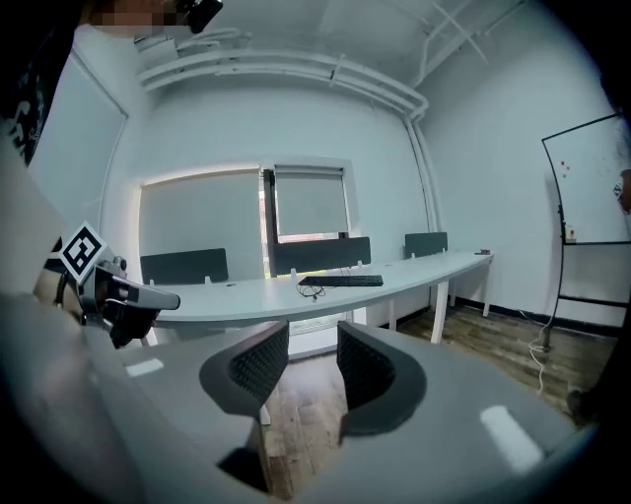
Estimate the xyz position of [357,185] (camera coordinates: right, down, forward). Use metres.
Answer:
(0.391, -0.602, 1.305)

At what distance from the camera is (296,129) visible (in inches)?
45.87

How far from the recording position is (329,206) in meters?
1.42

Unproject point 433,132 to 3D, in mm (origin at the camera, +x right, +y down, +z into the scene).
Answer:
(1661, -1661, 1438)

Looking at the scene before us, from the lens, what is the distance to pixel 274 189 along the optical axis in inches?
51.16

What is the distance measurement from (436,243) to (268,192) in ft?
6.23

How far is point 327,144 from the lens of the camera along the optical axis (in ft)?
4.08

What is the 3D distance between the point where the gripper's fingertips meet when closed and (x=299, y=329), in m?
1.47

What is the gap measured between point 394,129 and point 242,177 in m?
1.99

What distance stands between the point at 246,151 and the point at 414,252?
184.0 centimetres

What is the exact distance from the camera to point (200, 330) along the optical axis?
0.43 m

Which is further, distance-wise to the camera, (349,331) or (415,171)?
(415,171)

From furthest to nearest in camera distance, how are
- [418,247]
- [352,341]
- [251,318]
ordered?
[418,247] > [251,318] > [352,341]

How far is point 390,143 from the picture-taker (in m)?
1.48

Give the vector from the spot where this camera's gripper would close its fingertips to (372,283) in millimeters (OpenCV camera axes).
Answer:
(274, 110, 564)

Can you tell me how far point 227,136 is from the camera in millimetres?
1010

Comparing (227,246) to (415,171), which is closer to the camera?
(227,246)

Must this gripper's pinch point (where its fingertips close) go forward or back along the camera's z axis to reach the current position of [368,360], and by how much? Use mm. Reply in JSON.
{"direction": "back", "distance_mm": 36}

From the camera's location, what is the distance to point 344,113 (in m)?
1.31

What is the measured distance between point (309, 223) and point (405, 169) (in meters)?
1.38

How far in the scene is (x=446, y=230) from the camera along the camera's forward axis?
1.59 meters

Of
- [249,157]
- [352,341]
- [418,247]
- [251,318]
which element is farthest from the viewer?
[418,247]

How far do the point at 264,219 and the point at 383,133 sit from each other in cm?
172.5

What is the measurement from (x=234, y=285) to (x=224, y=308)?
0.38 meters

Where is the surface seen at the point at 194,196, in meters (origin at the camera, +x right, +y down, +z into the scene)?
(-1.020, -0.450, 1.012)

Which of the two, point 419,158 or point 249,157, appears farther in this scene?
point 419,158

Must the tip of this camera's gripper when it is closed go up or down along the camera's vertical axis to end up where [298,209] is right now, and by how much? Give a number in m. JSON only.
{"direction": "up", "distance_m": 0.427}
